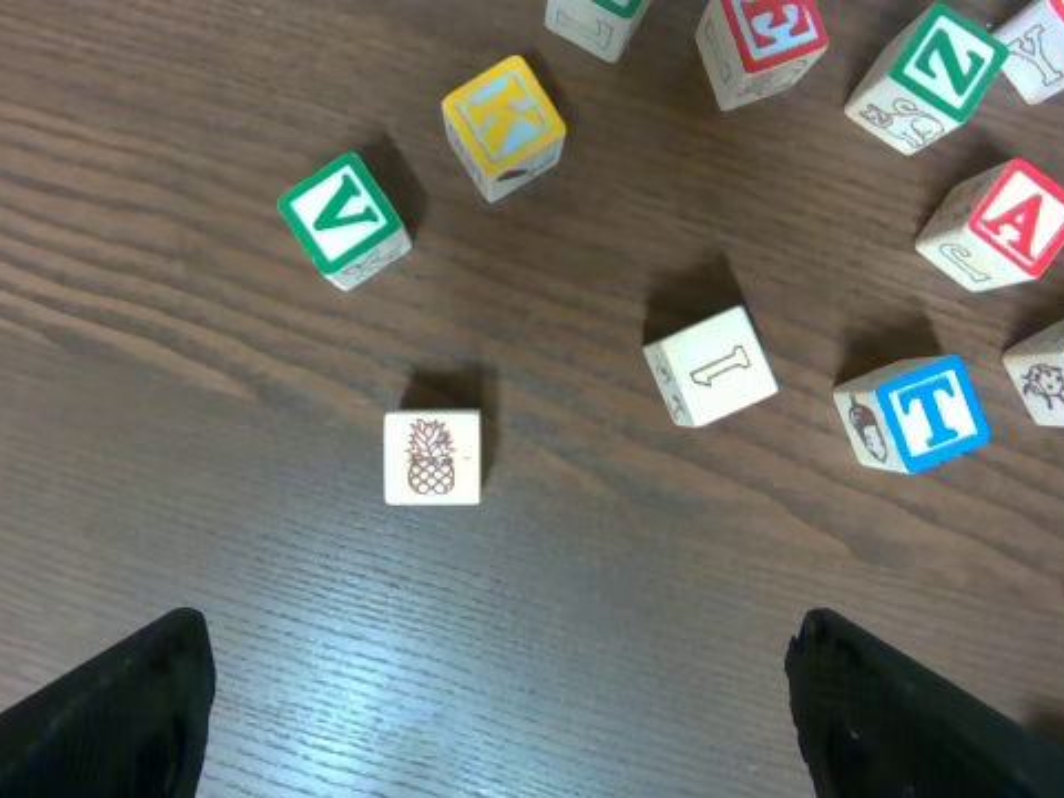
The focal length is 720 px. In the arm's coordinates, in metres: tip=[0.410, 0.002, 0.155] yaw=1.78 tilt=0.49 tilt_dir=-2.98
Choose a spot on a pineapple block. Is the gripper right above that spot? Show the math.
Pineapple block: at (428, 435)
Where the gripper would land: (481, 509)
Gap right in the picture ≈ -0.017 m
Gap up in the picture ≈ 0.027 m
Picture right, in the arm's axes = (cos(yaw), sin(yaw)) = (cos(1.78), sin(1.78)) = (-0.208, 0.978)
Picture up, in the arm's axes = (-sin(yaw), cos(yaw)) = (-0.978, -0.208)
Move = gap right × picture right + gap up × picture up = -0.017 × (-0.208, 0.978) + 0.027 × (-0.978, -0.208) = (-0.023, -0.022) m
New position = tip + move = (0.410, 0.002) + (-0.023, -0.022) = (0.387, -0.020) m
Distance to move = √((-0.023)² + (-0.022)²) = 0.032 m
Lined up (within 0.02 m)? 0.032 ≥ 0.02, so no
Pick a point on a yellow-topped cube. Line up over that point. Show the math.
Yellow-topped cube: at (506, 131)
Where the gripper would land: (481, 509)
Gap right in the picture ≈ 0.007 m
Gap up in the picture ≈ 0.123 m
Picture right, in the arm's axes = (cos(yaw), sin(yaw)) = (cos(1.78), sin(1.78)) = (-0.208, 0.978)
Picture up, in the arm's axes = (-sin(yaw), cos(yaw)) = (-0.978, -0.208)
Move = gap right × picture right + gap up × picture up = 0.007 × (-0.208, 0.978) + 0.123 × (-0.978, -0.208) = (-0.122, -0.019) m
New position = tip + move = (0.410, 0.002) + (-0.122, -0.019) = (0.288, -0.017) m
Distance to move = √((-0.122)² + (-0.019)²) = 0.123 m
Lined up already (within 0.02 m)? 0.123 ≥ 0.02, so no
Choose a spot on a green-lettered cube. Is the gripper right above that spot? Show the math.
Green-lettered cube: at (340, 211)
Where the gripper would land: (481, 509)
Gap right in the picture ≈ -0.046 m
Gap up in the picture ≈ 0.098 m
Picture right, in the arm's axes = (cos(yaw), sin(yaw)) = (cos(1.78), sin(1.78)) = (-0.208, 0.978)
Picture up, in the arm's axes = (-sin(yaw), cos(yaw)) = (-0.978, -0.208)
Move = gap right × picture right + gap up × picture up = -0.046 × (-0.208, 0.978) + 0.098 × (-0.978, -0.208) = (-0.086, -0.065) m
New position = tip + move = (0.410, 0.002) + (-0.086, -0.065) = (0.324, -0.063) m
Distance to move = √((-0.086)² + (-0.065)²) = 0.108 m
Lined up (within 0.02 m)? 0.108 ≥ 0.02, so no
